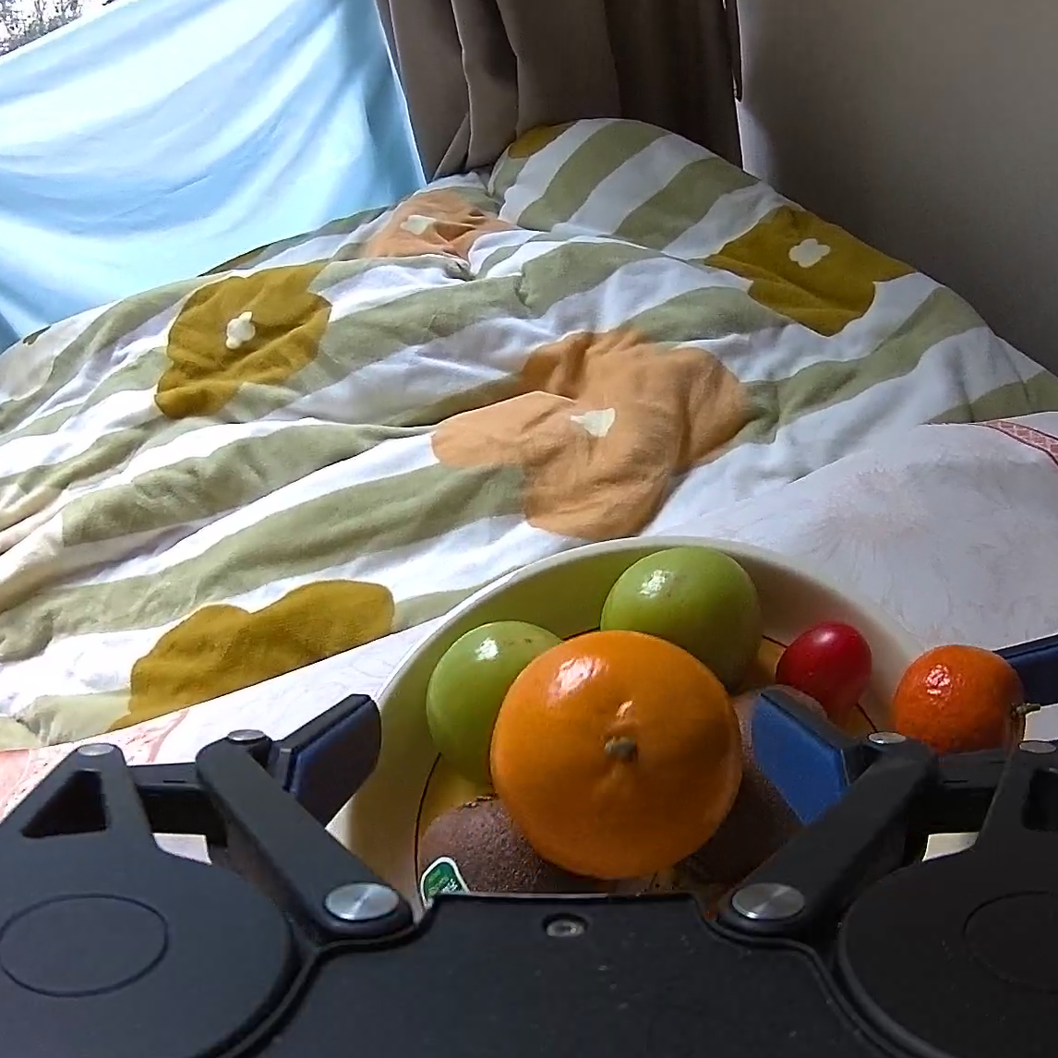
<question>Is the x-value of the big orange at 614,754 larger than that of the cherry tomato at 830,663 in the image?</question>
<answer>No</answer>
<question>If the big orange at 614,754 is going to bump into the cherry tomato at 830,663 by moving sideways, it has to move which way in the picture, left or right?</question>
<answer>Right</answer>
